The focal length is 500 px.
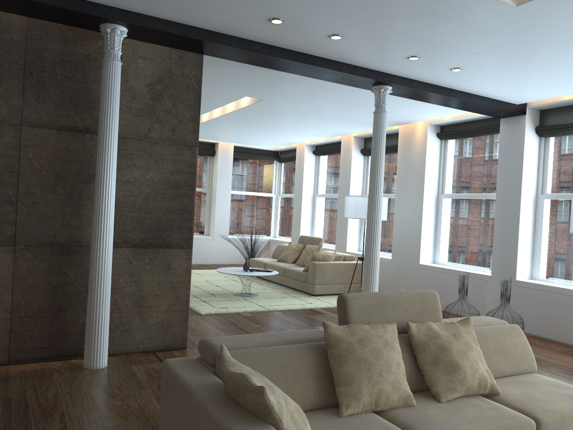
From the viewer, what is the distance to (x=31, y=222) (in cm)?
419

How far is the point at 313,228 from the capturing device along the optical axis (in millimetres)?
11745

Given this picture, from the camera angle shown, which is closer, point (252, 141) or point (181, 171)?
point (181, 171)

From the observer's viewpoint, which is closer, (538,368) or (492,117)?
(538,368)

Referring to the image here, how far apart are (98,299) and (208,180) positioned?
8442 mm

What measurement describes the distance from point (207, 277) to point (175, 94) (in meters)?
5.63

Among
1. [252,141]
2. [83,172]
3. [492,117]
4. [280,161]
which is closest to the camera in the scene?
[83,172]

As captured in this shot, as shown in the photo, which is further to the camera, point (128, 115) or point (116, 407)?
point (128, 115)

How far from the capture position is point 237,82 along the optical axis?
6.21 m

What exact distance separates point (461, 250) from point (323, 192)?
4.23 m

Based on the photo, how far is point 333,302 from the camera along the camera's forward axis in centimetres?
782

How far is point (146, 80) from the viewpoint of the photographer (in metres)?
4.61

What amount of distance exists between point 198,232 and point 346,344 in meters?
9.97

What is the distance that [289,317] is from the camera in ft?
21.9

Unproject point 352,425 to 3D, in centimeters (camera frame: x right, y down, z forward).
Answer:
(32, 103, 242)

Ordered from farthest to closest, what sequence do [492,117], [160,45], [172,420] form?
[492,117]
[160,45]
[172,420]

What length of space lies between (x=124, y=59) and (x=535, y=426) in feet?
13.8

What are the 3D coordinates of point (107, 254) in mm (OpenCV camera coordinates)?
(-1516, 334, 4207)

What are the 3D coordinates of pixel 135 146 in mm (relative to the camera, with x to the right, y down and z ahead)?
(-1398, -633, 4582)

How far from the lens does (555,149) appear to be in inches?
262

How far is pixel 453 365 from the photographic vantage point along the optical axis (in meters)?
2.90

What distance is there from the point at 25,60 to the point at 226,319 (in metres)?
3.69

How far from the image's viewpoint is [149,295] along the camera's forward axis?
15.4 ft
